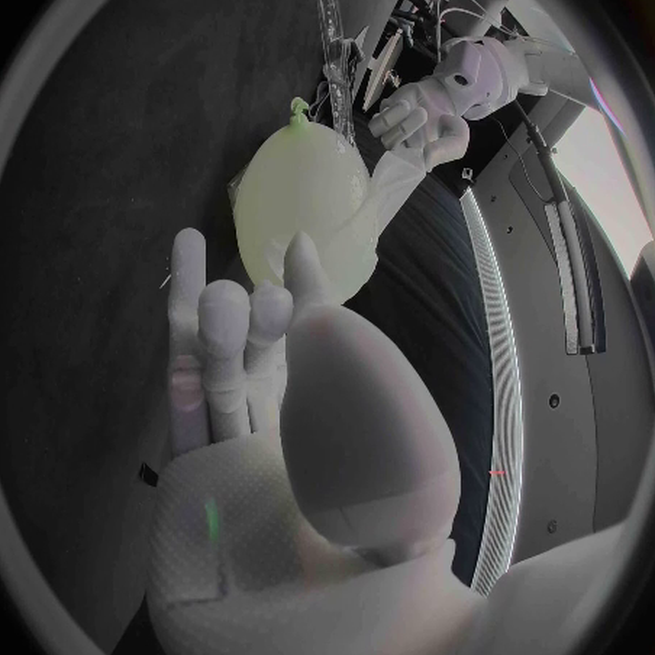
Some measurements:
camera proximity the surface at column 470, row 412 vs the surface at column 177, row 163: the surface at column 177, row 163
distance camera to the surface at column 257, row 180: 140 millimetres
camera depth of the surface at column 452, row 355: 1073 millimetres
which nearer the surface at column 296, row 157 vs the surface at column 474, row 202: the surface at column 296, row 157
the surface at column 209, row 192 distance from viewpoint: 135 millimetres
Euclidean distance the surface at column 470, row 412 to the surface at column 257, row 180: 1408 millimetres
